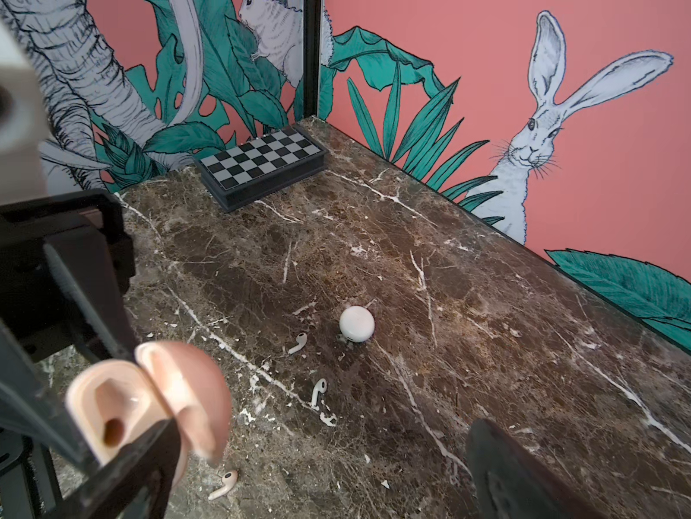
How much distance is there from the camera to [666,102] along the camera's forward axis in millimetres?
409

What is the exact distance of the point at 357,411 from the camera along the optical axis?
0.350 metres

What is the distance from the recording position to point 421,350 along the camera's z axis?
0.411 metres

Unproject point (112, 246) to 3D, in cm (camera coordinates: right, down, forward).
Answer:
(-12.2, -0.6, 14.2)

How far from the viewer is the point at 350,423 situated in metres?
0.342

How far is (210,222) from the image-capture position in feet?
1.677

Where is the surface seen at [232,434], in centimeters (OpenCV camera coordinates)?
(-13.0, 18.7, 31.7)

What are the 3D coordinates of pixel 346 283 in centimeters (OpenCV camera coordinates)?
(-0.1, 3.7, 46.6)

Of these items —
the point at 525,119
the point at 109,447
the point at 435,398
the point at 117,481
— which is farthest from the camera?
the point at 525,119

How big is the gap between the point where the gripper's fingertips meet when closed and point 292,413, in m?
0.279

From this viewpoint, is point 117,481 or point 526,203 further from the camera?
point 526,203

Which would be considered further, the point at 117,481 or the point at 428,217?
the point at 428,217

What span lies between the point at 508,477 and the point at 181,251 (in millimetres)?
504

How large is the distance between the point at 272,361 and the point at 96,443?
30.2 centimetres

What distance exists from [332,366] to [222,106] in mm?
592

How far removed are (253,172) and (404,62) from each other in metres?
0.369

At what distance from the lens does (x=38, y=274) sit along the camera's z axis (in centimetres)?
11.3

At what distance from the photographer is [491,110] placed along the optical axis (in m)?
0.542

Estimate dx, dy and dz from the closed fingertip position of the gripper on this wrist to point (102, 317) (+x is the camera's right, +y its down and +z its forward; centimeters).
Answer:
(-8.7, -3.2, 1.4)

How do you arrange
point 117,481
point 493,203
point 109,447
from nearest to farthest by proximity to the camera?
point 117,481 → point 109,447 → point 493,203

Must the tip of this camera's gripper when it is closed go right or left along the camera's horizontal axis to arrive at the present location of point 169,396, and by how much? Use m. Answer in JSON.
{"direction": "left", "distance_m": 0.052}

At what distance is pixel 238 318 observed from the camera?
405 mm

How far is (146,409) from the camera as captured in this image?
9.0 centimetres

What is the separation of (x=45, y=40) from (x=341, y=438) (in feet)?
2.174

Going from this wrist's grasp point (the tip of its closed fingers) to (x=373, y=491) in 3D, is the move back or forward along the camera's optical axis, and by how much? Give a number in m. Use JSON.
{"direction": "forward", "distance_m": 0.212}

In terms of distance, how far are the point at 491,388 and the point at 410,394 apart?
110 mm
